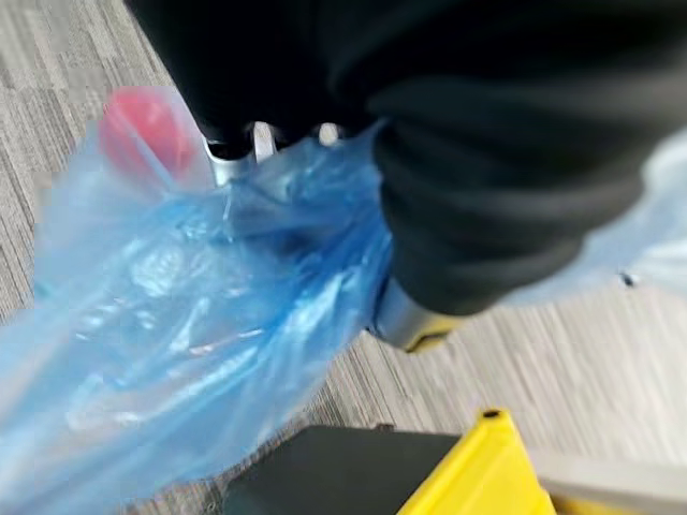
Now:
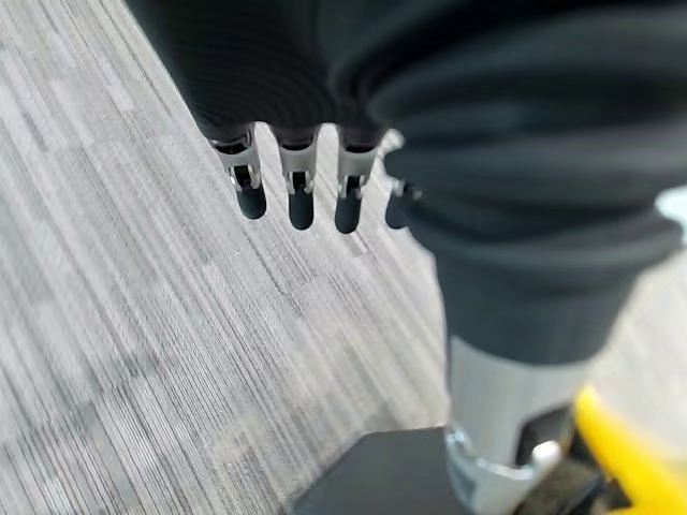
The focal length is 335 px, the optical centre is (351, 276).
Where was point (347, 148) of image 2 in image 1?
moved
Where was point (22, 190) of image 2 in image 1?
out of view
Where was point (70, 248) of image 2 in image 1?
[38, 209]
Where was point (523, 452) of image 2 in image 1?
moved
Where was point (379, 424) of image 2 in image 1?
[324, 413]
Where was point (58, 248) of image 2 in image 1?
[25, 208]
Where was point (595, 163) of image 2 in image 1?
moved
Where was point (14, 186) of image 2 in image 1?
out of view
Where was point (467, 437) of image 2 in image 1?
moved
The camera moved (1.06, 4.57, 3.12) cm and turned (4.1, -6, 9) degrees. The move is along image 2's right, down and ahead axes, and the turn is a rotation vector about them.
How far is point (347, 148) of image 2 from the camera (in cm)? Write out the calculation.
Match in image 1: it moved, so can't triangulate
Estimated depth ≈ 16.0 cm
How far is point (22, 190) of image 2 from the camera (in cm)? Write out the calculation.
Match in image 1: out of view, so can't triangulate
Estimated depth ≈ 46.6 cm
